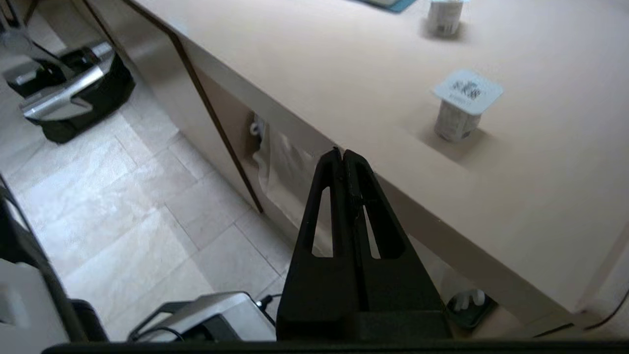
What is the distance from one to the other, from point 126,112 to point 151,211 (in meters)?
0.865

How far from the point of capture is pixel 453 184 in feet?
1.242

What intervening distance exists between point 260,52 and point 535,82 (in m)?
0.468

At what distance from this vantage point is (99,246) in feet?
4.950

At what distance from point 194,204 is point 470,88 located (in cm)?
142.2

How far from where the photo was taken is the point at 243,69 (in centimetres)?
58.7

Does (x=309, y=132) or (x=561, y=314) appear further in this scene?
(x=309, y=132)

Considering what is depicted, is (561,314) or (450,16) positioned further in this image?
(450,16)

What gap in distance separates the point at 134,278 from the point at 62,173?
0.947 m

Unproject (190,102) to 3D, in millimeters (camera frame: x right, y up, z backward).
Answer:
(-384, 230, -974)

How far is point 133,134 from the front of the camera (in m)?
1.927

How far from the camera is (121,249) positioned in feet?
4.853

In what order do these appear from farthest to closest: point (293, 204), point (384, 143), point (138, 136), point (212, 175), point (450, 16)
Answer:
point (138, 136) > point (212, 175) > point (293, 204) > point (450, 16) > point (384, 143)

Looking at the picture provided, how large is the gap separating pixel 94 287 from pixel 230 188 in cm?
72.3

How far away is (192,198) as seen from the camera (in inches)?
62.01

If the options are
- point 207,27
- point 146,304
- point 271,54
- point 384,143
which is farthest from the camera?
point 146,304

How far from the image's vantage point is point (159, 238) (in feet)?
4.834

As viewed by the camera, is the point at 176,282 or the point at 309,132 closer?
the point at 309,132

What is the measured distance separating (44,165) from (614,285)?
2.513m

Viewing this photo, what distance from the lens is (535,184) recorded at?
0.363m

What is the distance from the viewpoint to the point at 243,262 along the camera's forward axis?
1335 mm

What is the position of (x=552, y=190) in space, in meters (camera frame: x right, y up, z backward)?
(0.266, -0.015, -0.355)

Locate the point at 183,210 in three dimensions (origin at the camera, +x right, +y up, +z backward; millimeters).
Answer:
(-644, -159, -1544)
